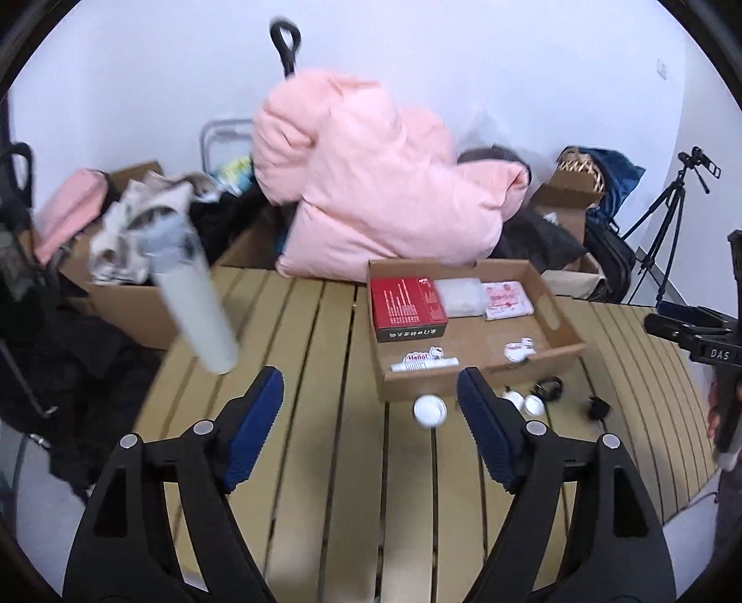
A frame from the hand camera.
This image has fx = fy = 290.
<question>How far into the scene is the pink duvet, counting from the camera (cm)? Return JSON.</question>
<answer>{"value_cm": 41.2}</answer>
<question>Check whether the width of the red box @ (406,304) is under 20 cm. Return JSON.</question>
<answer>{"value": true}</answer>
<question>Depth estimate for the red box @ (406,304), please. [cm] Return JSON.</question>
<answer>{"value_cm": 42.3}</answer>
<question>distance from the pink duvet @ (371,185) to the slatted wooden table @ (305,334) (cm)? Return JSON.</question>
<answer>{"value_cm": 24.7}</answer>
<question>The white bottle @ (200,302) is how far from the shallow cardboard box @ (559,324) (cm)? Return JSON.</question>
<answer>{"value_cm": 51.4}</answer>
